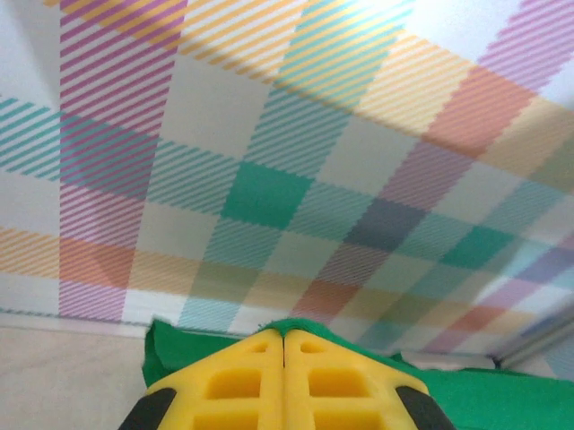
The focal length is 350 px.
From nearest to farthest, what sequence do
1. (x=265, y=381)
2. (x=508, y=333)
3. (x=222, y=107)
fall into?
(x=265, y=381) < (x=222, y=107) < (x=508, y=333)

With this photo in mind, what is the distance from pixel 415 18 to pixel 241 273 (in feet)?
1.224

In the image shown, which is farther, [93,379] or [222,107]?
[93,379]

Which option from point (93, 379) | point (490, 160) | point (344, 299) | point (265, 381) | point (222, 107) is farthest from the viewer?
point (344, 299)

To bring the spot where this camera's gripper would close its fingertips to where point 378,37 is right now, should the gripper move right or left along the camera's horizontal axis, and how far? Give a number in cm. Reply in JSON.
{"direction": "right", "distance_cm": 8.4}

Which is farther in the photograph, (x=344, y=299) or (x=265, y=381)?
(x=344, y=299)

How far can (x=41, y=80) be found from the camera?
0.298m

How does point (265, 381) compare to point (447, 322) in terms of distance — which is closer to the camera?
point (265, 381)

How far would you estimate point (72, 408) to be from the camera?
1.455 ft

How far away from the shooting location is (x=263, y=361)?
0.237ft

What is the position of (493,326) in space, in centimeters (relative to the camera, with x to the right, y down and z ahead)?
(44.6, 23.2, 73.4)

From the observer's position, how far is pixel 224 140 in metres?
0.358

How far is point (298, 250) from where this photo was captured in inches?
19.31

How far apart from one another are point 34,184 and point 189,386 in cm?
39.7

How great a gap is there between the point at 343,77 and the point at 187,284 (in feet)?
1.160

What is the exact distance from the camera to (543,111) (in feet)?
1.236

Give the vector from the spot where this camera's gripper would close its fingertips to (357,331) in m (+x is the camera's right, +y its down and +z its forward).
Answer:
(0.144, 0.184, 0.579)

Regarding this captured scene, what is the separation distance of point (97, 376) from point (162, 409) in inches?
20.42

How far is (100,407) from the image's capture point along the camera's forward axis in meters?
0.456

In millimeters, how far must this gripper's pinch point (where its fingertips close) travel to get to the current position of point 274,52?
275

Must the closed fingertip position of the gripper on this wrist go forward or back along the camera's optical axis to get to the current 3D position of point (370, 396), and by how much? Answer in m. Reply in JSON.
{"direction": "back", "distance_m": 0.032}

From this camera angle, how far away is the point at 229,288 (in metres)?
0.532

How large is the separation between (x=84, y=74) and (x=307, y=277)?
0.380 m

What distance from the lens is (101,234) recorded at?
429mm

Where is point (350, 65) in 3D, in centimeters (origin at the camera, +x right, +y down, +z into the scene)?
(6.2, -13.7, 31.9)

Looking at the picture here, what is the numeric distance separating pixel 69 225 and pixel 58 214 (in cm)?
1.8

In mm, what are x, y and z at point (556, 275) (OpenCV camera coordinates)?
(489, 106, 621)
